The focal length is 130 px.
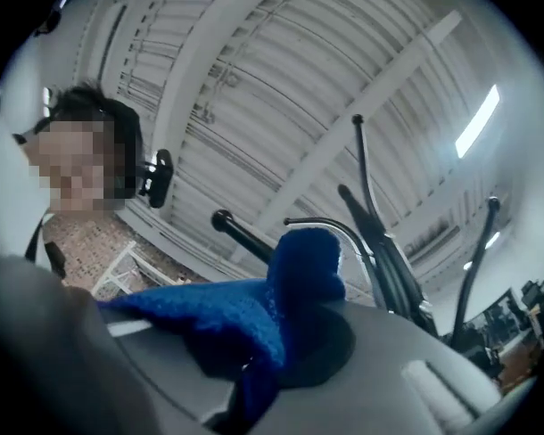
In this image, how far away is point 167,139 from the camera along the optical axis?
1.226 m

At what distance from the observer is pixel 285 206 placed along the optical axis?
1559 mm

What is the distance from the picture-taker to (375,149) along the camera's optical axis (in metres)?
1.188

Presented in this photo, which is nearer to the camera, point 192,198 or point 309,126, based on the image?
point 309,126

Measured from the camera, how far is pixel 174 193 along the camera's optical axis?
208.7 cm

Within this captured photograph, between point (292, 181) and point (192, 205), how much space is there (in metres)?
1.785

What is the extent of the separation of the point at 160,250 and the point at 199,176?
5.348 ft

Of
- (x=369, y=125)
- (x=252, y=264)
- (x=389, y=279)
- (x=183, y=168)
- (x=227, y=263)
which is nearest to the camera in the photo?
(x=389, y=279)

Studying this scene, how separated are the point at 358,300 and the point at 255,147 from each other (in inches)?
157.40

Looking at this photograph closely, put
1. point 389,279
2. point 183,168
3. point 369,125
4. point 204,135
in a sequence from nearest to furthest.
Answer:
point 389,279, point 369,125, point 204,135, point 183,168

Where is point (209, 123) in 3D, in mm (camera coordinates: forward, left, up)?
(1349, 763, 1135)

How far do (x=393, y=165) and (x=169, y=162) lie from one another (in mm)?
2007

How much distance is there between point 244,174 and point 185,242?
63.93 inches

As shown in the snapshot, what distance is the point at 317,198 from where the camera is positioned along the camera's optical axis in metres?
1.689

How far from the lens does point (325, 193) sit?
163.0 cm

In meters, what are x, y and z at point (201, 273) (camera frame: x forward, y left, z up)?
(2.318, 1.367, -1.071)

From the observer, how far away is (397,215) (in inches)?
61.35

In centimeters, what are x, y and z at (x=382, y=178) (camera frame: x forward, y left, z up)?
(134.8, -135.9, 48.2)

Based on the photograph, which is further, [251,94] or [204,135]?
[204,135]

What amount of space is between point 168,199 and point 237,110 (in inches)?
74.29

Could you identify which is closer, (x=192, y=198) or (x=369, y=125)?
(x=369, y=125)

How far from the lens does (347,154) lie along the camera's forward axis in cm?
131.1

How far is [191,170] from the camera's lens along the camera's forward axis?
1.768 metres
